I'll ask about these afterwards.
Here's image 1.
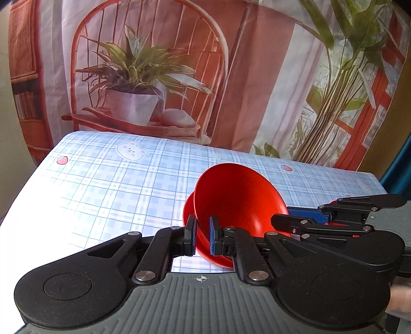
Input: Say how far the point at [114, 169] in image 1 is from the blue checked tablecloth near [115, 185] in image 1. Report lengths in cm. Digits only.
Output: 3.5
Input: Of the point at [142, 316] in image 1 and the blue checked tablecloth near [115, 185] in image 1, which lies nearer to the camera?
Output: point at [142, 316] in image 1
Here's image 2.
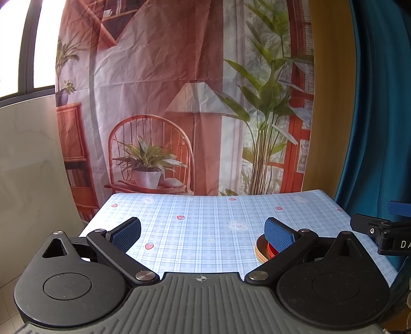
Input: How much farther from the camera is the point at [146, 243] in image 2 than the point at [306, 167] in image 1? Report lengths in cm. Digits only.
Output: 8.4
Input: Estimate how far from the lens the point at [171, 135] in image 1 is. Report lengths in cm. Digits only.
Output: 47.6
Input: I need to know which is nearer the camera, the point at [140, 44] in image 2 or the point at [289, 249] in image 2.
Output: point at [289, 249] in image 2
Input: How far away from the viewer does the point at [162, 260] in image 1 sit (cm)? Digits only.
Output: 6.8
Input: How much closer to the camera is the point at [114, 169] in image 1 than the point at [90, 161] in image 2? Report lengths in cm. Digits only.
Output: 53.4
